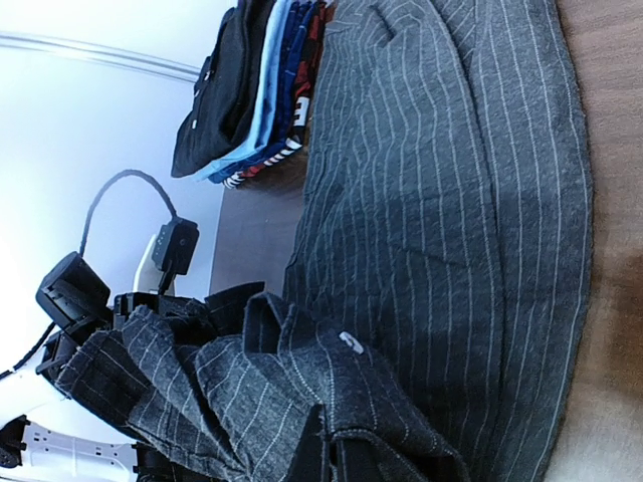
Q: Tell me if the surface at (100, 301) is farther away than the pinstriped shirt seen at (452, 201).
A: yes
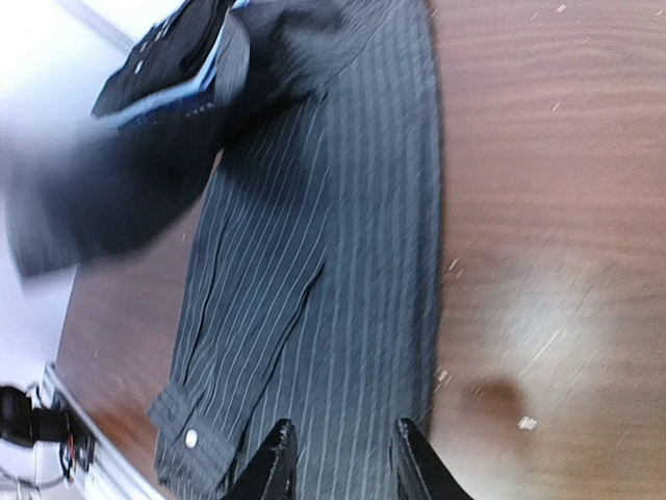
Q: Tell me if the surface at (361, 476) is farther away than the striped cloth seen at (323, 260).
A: no
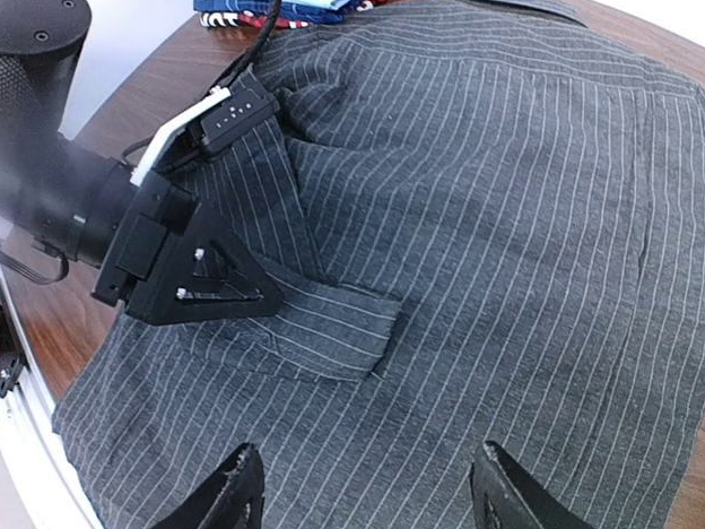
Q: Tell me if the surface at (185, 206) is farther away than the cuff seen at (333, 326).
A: no
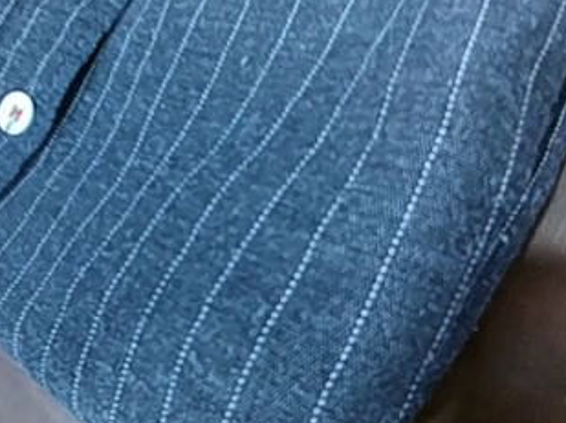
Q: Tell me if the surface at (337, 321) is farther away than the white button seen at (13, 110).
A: no
